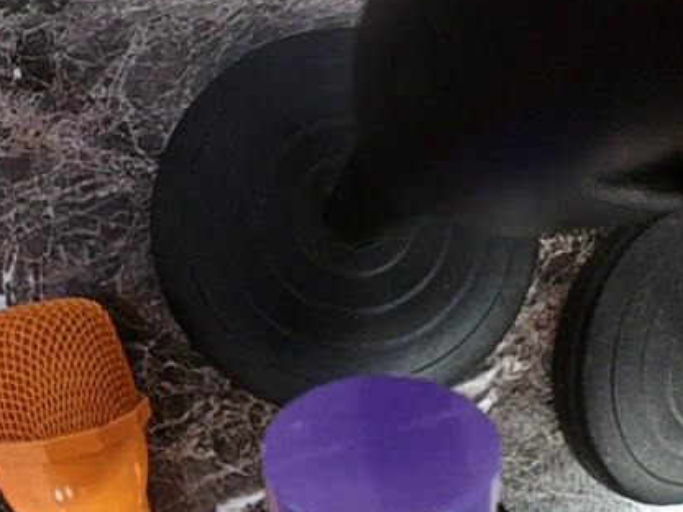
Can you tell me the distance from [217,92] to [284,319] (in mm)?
64

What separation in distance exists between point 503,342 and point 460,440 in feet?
0.343

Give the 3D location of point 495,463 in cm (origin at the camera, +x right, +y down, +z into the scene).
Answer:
(1.9, 2.7, 6.8)

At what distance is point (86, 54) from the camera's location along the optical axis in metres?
0.160

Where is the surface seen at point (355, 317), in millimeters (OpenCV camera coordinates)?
(4, 16, 148)

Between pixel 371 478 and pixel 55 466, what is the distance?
0.088m

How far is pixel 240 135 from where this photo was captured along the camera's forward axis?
0.145 metres

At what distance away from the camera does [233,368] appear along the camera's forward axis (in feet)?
0.489

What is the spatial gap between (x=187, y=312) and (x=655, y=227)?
141 millimetres

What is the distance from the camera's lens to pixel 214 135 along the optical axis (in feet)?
0.478

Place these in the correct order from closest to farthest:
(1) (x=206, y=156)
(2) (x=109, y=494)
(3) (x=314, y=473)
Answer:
(3) (x=314, y=473)
(2) (x=109, y=494)
(1) (x=206, y=156)

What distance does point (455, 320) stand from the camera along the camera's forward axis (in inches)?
5.95

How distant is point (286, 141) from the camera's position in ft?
0.476

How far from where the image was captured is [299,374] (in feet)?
0.490

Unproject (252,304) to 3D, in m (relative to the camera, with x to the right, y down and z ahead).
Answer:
(-0.023, 0.013, 0.146)

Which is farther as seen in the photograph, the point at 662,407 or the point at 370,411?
the point at 662,407

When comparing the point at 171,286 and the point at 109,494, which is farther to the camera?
the point at 171,286

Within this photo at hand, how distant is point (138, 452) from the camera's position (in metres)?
0.132

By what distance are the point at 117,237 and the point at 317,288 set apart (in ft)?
0.209

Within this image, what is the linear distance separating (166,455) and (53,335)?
59 millimetres

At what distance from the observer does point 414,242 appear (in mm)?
149

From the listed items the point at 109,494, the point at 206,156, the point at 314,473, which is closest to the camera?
the point at 314,473

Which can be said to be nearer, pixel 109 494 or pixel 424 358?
pixel 109 494
